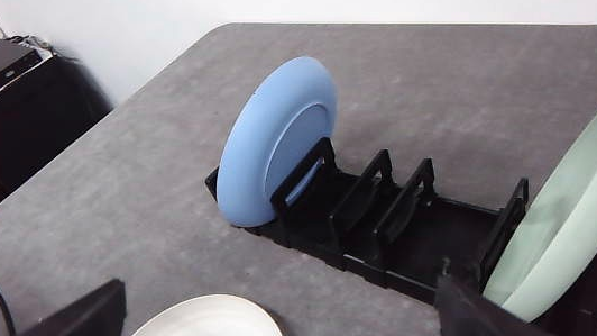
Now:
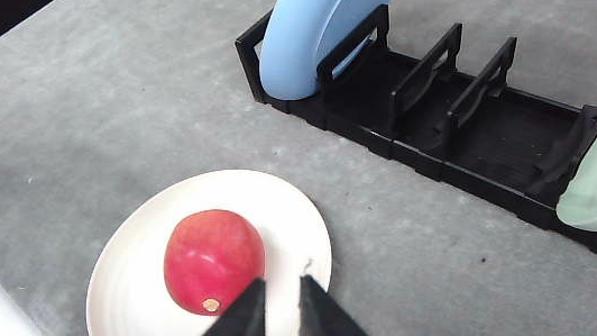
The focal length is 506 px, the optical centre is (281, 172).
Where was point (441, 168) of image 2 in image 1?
[385, 276]
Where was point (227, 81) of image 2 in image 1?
[208, 210]
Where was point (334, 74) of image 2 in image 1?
[289, 201]
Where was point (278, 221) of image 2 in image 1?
out of view
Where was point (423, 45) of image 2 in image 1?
[371, 162]
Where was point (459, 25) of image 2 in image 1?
[384, 151]
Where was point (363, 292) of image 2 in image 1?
out of view
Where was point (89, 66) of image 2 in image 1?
[92, 208]
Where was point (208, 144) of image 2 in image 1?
[191, 271]
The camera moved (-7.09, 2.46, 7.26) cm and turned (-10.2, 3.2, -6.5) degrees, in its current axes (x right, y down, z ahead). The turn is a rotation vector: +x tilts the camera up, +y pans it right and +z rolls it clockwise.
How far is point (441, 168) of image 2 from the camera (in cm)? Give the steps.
In image 1: (385, 276)
Lens distortion: small
Without the rotation = (385, 276) rotated by (10.2, -3.2, 6.5) degrees = (347, 193)
Disparity in x = 347 − 441 = -94 px
Pixels from centre = 347 − 281 = 66 px
Depth = (focal length × move right − pixels from centre × move ahead) / disparity = (506 × (-7.09) − 66 × 7.26) / (-94) = (-3587.54 − 479.16) / (-94) = -4066.7 / (-94) = 43.3 cm
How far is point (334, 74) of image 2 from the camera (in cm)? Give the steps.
In image 1: (289, 201)
Lens distortion: small
Without the rotation = (289, 201) rotated by (10.2, -3.2, 6.5) degrees = (262, 110)
Disparity in x = 262 − 334 = -72 px
Pixels from centre = 262 − 281 = -19 px
Depth = (focal length × move right − pixels from centre × move ahead) / disparity = (506 × (-7.09) − (-19) × 7.26) / (-72) = (-3587.54 − (-137.94)) / (-72) = -3449.6 / (-72) = 47.9 cm
